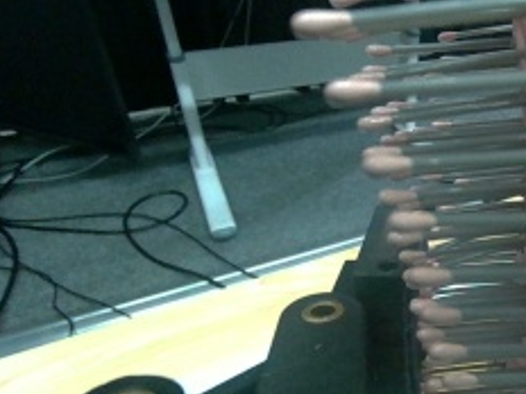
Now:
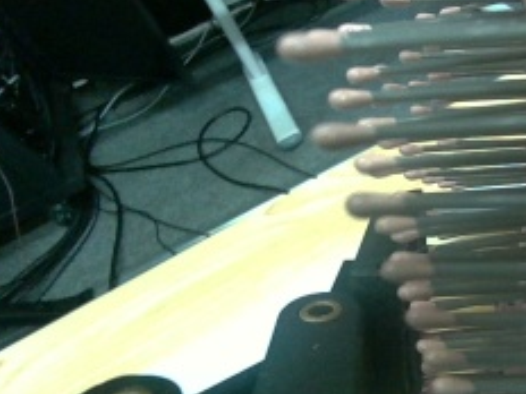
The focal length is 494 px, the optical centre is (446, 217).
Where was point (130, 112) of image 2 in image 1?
[56, 172]
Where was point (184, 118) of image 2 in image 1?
[115, 190]
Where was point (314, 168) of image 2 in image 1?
[242, 262]
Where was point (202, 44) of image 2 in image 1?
[158, 125]
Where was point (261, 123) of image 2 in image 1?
[197, 210]
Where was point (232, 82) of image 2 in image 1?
[175, 166]
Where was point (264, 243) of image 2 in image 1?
[257, 306]
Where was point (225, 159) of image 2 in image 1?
[150, 237]
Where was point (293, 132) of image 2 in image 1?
[229, 225]
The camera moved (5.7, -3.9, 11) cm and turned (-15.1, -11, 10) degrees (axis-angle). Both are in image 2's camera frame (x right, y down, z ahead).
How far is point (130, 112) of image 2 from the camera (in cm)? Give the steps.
Match in image 1: (56, 172)
Lens distortion: small
With the camera's turn undone = (56, 172) rotated by (15.1, 11, -10) degrees = (167, 106)
Disparity in x = 167 - 130 = 37 px
Pixels from centre = 167 - 446 = -279 px
Depth = (focal length * move right - pixels from centre * move ahead) / disparity = (494 * 5.7 - (-279) * 11) / 37 = (2815.8 - (-3069)) / 37 = 5884.8 / 37 = 159.0 cm
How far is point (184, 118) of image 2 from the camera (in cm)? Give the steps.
Match in image 1: (115, 190)
Lens distortion: small
With the camera's turn undone = (115, 190) rotated by (15.1, 11, -10) degrees = (219, 112)
Disparity in x = 219 - 184 = 35 px
Pixels from centre = 219 - 446 = -227 px
Depth = (focal length * move right - pixels from centre * move ahead) / disparity = (494 * 5.7 - (-227) * 11) / 35 = (2815.8 - (-2497)) / 35 = 5312.8 / 35 = 151.8 cm
